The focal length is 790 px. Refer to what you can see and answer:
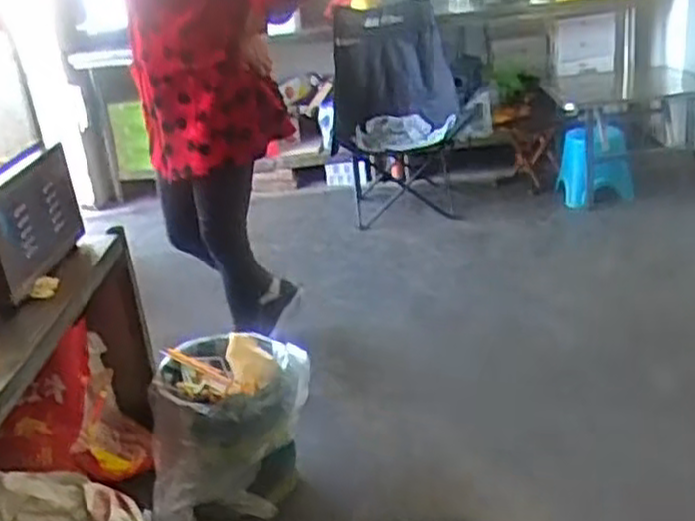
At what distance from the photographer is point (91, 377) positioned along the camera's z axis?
1.707 m

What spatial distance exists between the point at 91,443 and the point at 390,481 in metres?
0.727

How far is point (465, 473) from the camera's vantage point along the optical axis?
198.8 cm

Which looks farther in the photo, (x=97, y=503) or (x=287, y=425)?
(x=287, y=425)

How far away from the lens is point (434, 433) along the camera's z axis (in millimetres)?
2043

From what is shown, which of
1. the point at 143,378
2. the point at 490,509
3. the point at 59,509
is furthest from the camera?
the point at 490,509

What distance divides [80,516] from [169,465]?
8.95 inches

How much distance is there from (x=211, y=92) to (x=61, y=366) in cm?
68.7

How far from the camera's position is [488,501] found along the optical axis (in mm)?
1986

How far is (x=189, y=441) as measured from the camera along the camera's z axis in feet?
5.365

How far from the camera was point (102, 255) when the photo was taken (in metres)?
1.619

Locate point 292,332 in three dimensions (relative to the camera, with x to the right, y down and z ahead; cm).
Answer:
(-17.3, 22.8, 250.4)

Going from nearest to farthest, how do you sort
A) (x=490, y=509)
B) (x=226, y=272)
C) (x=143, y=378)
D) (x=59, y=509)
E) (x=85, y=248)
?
(x=59, y=509) < (x=85, y=248) < (x=143, y=378) < (x=490, y=509) < (x=226, y=272)

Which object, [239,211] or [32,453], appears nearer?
[32,453]

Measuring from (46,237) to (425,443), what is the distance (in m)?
1.077

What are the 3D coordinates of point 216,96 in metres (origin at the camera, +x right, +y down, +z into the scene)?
(-0.306, -0.381, 1.843)

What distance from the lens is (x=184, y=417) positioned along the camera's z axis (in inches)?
64.52

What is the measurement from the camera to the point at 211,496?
1.680 metres

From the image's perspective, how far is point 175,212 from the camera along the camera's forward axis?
2099mm

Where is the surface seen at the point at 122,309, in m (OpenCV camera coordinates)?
(-0.493, 0.108, 1.733)

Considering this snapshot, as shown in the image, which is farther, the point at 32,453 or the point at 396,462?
the point at 396,462

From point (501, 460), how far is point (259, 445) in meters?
0.669

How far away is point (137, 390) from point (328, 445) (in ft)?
1.598
